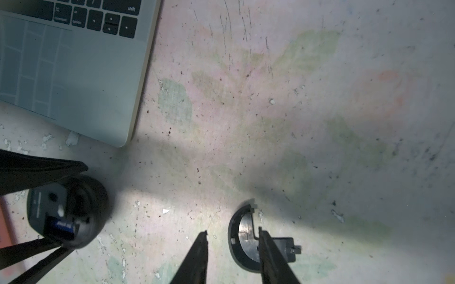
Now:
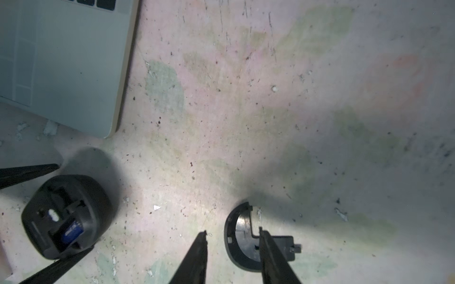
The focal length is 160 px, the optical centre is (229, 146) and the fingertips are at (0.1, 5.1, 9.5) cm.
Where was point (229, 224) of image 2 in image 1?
[232, 225]
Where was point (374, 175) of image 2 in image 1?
[366, 178]
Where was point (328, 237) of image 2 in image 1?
[326, 238]
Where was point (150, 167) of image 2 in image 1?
[160, 173]
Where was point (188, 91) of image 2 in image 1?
[195, 104]
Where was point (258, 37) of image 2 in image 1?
[257, 57]
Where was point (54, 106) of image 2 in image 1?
[77, 119]
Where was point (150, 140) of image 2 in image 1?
[161, 148]
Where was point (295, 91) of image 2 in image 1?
[291, 103]
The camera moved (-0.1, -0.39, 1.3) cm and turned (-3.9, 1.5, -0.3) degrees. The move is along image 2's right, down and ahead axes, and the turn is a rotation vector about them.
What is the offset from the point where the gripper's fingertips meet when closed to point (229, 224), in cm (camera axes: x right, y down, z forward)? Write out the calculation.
Same point in image 1: (232, 225)
Lens distortion: small
Without the rotation = (232, 225) rotated by (3.9, -1.5, 0.3) degrees = (227, 212)
Shift in y = 212 - 224 = -12 px
Pixels from centre = 212 - 146 = 66 px
Depth = (focal length * move down - pixels from centre * move ahead) / shift = (160 * (-0.39) - 66 * 1.3) / (-12) = (-62.4 - 85.8) / (-12) = -148.2 / (-12) = 12.3 cm
Right of the camera ≈ 0.0 cm
Down from the camera ≈ 5.5 cm
From the fingertips = (right, down, depth) - fingertips = (0.0, 5.5, 12.3) - (0.1, 5.1, 9.5) = (-0.1, 0.4, 2.8) cm
Is that point where the fingertips would close? no
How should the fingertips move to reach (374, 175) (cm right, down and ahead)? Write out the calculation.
Same point in image 1: (366, 178)
Lens distortion: small
Without the rotation = (366, 178) rotated by (3.9, -1.5, 0.3) degrees = (357, 167)
Shift in x = 357 - 374 = -17 px
Pixels from centre = 357 - 229 = 128 px
Depth = (focal length * move right - pixels from centre * move ahead) / shift = (160 * (-0.1) - 128 * 1.3) / (-17) = (-16 - 166.4) / (-17) = -182.4 / (-17) = 10.7 cm
Right of the camera = (x - centre x) * depth / focal length = (374 - 229) * 10.7 / 160 = 9.7 cm
Down from the camera = (y - centre y) * depth / focal length = (175 - 146) * 10.7 / 160 = 1.9 cm
From the fingertips = (right, down, depth) - fingertips = (9.7, 1.9, 10.7) - (0.1, 5.1, 9.5) = (9.6, -3.2, 1.2) cm
Is that point where the fingertips would close? no
